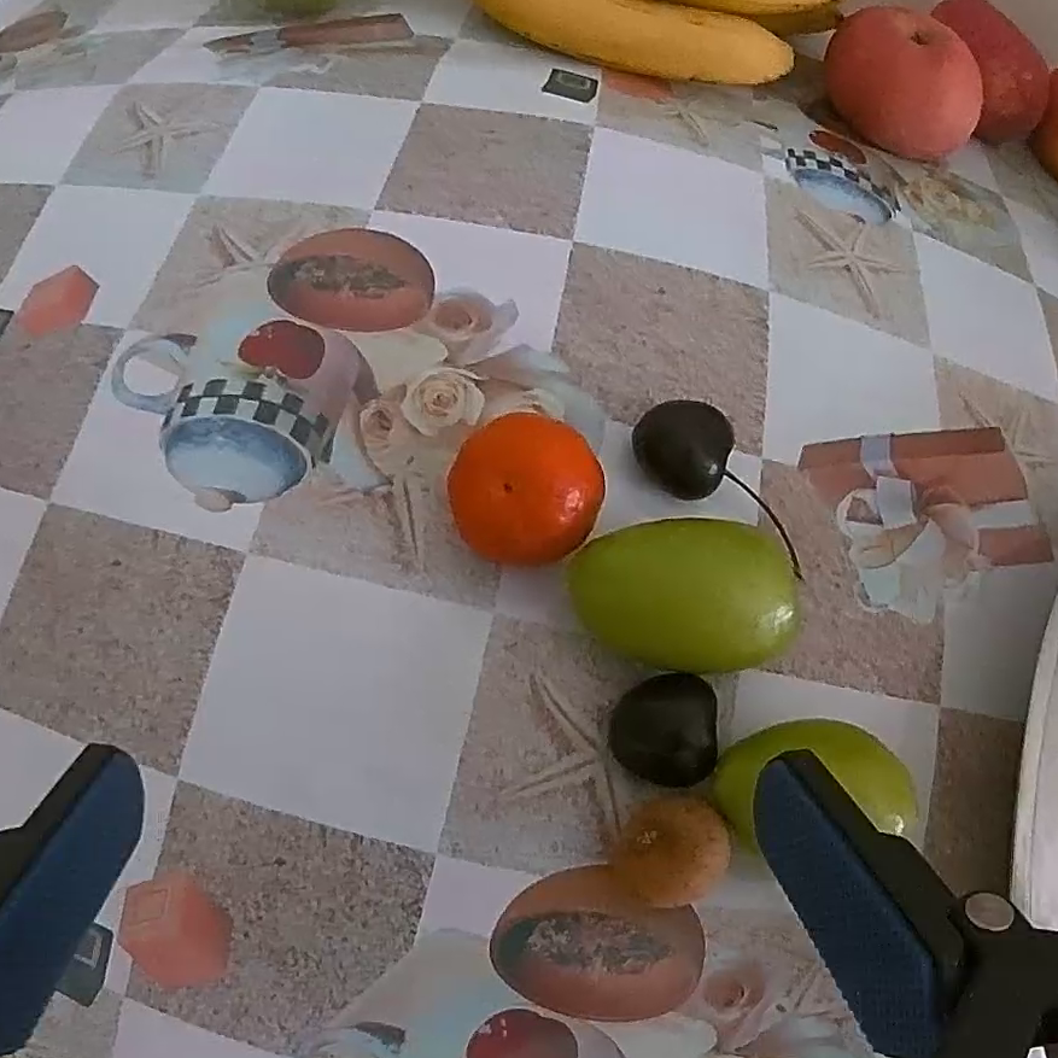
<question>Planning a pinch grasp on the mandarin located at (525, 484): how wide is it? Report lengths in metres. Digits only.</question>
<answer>0.036</answer>
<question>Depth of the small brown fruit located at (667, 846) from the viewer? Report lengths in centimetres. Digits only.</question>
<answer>14.5</answer>
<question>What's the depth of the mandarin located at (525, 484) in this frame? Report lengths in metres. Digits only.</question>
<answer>0.167</answer>
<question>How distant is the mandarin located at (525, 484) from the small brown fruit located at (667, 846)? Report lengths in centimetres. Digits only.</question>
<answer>8.7</answer>
